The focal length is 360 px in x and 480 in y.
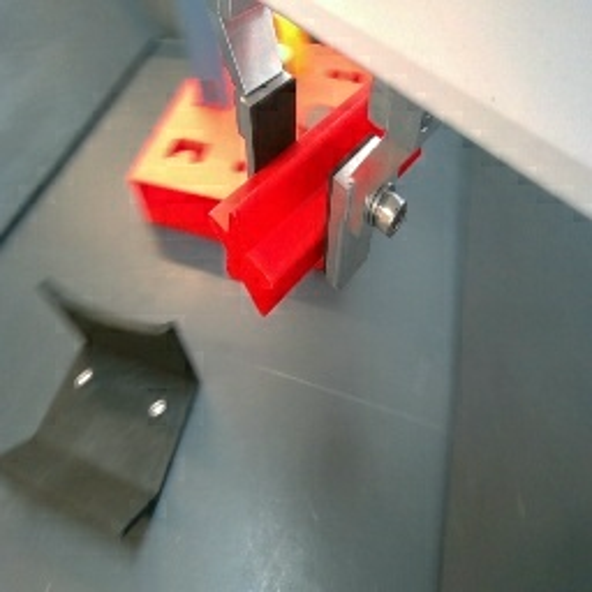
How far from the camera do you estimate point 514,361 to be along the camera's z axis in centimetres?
26.2

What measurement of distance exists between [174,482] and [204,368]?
0.247 feet

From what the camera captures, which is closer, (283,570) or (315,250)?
(315,250)

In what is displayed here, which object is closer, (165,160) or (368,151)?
(368,151)

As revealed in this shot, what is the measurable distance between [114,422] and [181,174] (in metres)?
0.188

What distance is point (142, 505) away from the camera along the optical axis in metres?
0.258

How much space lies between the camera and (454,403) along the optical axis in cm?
28.9

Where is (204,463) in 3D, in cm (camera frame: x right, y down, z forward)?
(-6.8, 10.0, 28.7)

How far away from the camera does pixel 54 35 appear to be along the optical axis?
0.491 meters

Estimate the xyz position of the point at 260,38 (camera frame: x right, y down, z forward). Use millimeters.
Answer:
(-10, -66, 123)

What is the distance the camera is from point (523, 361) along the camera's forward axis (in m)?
0.256

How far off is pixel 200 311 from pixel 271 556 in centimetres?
17.7

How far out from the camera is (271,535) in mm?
261

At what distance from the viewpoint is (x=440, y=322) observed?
0.330 meters

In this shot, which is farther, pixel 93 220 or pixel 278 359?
pixel 93 220

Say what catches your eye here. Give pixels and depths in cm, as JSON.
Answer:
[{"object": "red board", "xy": [186, 151], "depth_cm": 40.0}, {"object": "dark fixture", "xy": [105, 417], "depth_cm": 30.2}]

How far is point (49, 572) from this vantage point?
25.9 centimetres

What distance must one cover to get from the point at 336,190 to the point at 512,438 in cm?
21.2
